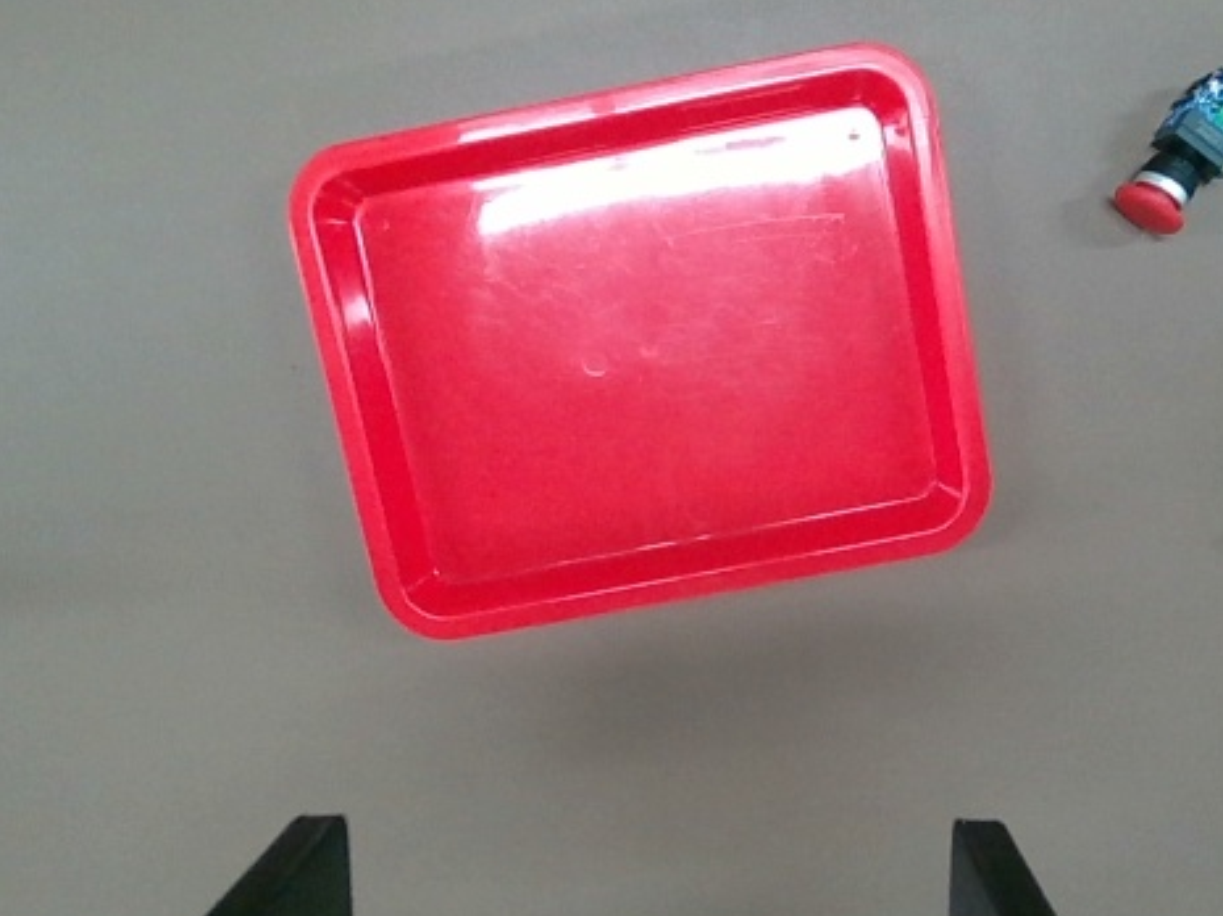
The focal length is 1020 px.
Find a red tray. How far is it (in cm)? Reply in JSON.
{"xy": [650, 340], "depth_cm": 54.8}
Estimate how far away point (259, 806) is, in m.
0.590
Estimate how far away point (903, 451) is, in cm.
55.7
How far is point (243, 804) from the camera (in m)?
0.589
